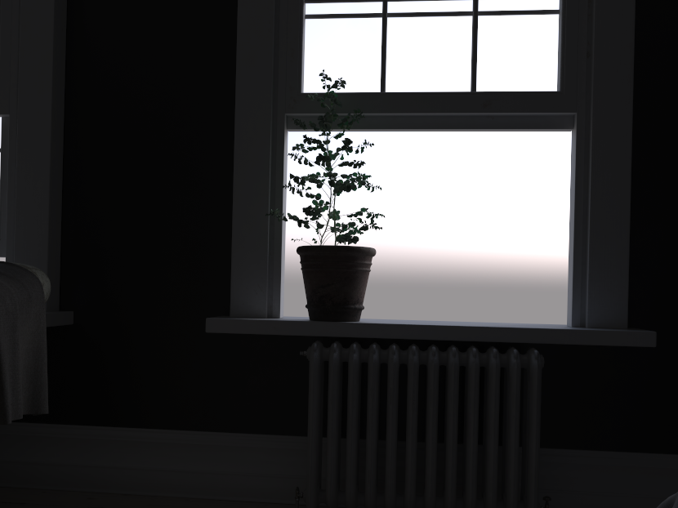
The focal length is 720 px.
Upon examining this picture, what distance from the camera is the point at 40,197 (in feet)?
11.8

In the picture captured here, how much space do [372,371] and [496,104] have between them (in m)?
1.37

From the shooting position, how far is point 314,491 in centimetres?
315

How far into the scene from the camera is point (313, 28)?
356 cm

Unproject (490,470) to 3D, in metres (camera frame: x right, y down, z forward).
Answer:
(0.65, 0.93, 3.08)

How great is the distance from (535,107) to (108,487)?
2.79 m

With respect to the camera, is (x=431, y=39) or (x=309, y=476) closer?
(x=309, y=476)

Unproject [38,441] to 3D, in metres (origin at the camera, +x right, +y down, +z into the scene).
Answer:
(-1.54, 0.96, 3.65)

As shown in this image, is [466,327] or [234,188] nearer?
[466,327]

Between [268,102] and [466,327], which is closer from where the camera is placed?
[466,327]

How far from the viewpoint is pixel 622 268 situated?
3311 millimetres

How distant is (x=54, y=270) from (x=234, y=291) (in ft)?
3.15

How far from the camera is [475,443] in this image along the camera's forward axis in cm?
309

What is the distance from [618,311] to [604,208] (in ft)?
1.55

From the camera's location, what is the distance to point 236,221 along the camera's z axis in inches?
137

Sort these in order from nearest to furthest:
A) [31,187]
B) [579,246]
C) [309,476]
[309,476], [579,246], [31,187]

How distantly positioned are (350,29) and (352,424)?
186 centimetres

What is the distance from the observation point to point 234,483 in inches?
139

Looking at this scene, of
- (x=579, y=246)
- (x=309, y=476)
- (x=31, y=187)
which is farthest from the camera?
(x=31, y=187)

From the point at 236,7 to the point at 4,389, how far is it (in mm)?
2230

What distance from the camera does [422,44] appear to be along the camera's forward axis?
3504mm

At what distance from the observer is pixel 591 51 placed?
134 inches

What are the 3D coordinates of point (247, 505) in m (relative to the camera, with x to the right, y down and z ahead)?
(-0.44, 1.22, 3.44)
